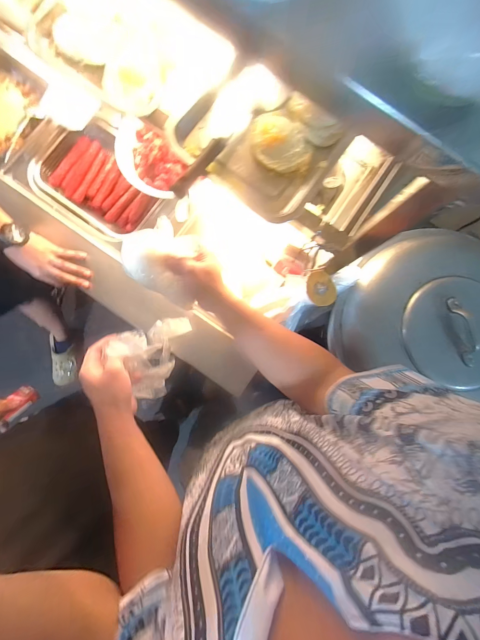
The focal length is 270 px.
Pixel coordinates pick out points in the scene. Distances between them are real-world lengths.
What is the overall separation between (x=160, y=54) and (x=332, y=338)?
20.40 inches

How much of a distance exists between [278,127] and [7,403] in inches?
31.87

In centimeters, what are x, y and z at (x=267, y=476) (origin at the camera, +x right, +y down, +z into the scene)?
(3.0, 17.0, 29.9)

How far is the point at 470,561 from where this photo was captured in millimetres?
162

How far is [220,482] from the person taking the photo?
0.346m

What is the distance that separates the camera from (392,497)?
20.3 centimetres

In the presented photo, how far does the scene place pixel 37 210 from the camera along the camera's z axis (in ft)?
1.949

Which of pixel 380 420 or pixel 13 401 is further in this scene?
pixel 13 401

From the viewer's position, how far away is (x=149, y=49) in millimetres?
358

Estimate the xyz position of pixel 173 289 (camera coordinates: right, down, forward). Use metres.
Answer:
(-0.114, -0.052, 0.465)

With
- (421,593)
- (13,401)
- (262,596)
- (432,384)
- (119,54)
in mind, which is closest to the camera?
(421,593)

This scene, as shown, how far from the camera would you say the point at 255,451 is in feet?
1.141

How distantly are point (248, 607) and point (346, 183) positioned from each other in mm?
773

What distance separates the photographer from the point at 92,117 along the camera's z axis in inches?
24.30

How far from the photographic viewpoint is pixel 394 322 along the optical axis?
49.5 cm

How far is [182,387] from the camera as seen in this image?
1.355 metres

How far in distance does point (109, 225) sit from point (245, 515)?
0.630m

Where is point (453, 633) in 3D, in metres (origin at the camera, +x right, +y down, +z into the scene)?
(0.107, 0.158, 0.140)

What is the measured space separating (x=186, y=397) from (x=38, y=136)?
111.0cm

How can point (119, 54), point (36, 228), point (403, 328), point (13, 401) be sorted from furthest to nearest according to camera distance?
point (13, 401) → point (36, 228) → point (403, 328) → point (119, 54)

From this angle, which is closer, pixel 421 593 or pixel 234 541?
pixel 421 593

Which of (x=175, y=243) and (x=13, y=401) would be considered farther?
(x=13, y=401)

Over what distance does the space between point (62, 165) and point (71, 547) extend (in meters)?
0.749
